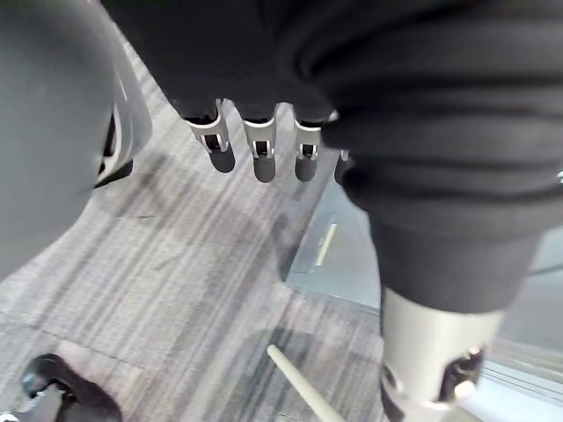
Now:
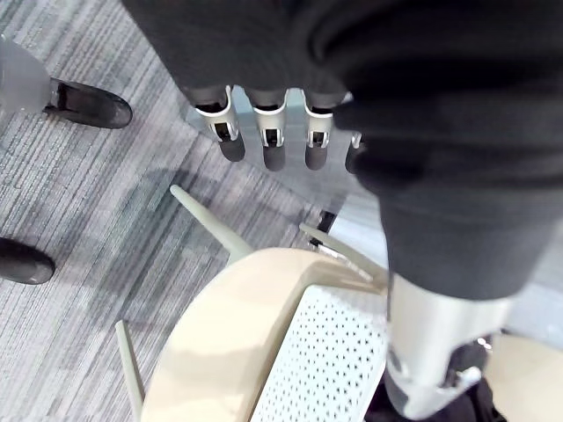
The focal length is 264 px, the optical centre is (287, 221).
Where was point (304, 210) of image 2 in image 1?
hidden
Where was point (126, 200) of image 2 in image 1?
[228, 367]
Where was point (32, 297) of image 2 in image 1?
out of view
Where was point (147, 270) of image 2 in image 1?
out of view
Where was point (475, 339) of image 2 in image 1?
on the gripper
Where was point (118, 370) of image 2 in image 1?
out of view
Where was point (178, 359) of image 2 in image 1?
out of view
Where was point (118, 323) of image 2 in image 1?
out of view
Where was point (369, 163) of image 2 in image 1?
on the gripper
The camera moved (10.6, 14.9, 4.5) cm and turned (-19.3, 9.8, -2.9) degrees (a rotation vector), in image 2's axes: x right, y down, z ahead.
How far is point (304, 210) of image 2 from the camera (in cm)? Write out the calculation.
Same point in image 1: hidden, so can't triangulate
Depth ≈ 84.4 cm
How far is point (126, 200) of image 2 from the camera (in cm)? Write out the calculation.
Same point in image 1: (228, 367)
Lens distortion: small
Corrected for the turn = (228, 367) rotated by (19.3, -9.8, 2.9) degrees = (183, 266)
Shift in y = 266 − 200 = 66 px
Pixels from centre = 266 − 221 = 45 px
Depth = (focal length × move down − pixels from centre × move ahead) ÷ shift = (264 × 14.9 − 45 × 4.5) ÷ 66 = (3933.6 − 202.5) ÷ 66 = 3731.1 ÷ 66 = 56.5 cm
